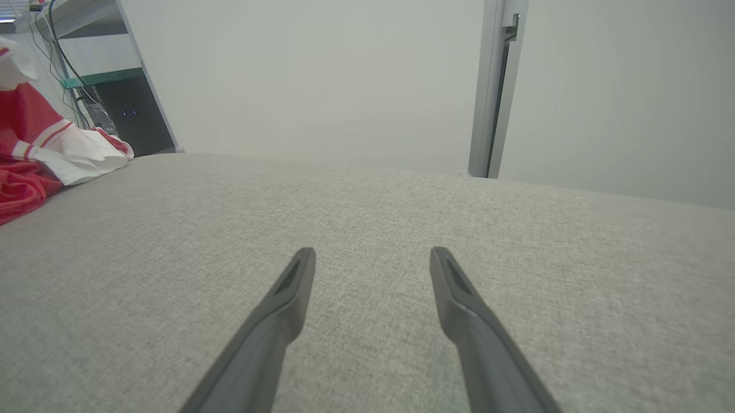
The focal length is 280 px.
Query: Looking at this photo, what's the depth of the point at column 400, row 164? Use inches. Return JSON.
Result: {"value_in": 24.7}
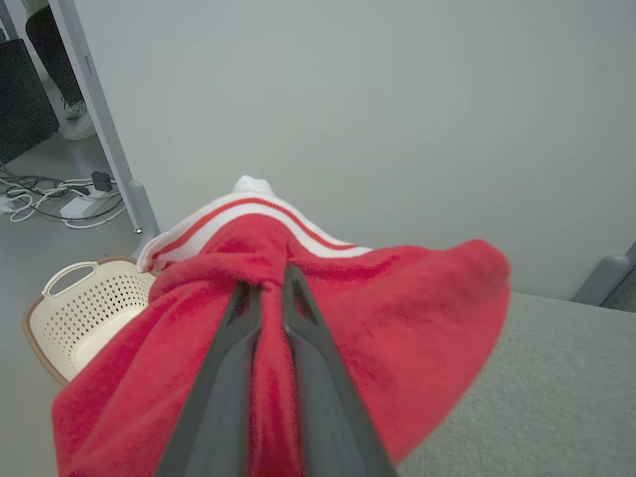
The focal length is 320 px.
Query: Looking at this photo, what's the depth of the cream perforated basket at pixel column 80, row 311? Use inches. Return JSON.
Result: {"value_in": 23.1}
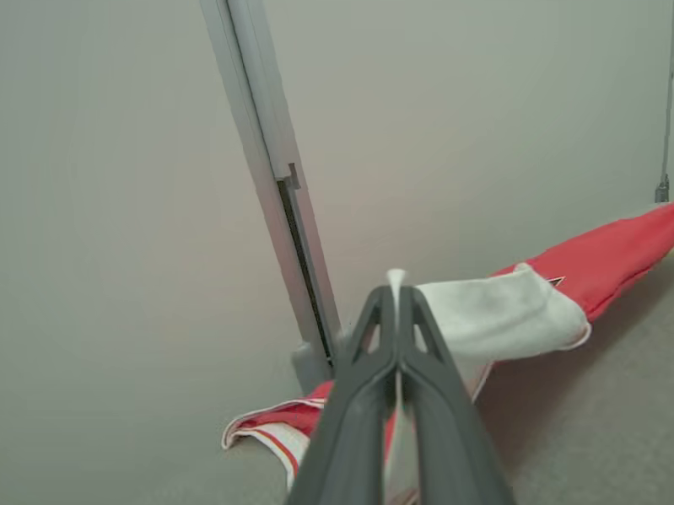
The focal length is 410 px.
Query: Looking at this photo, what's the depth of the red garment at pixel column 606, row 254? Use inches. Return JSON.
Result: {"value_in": 13.3}
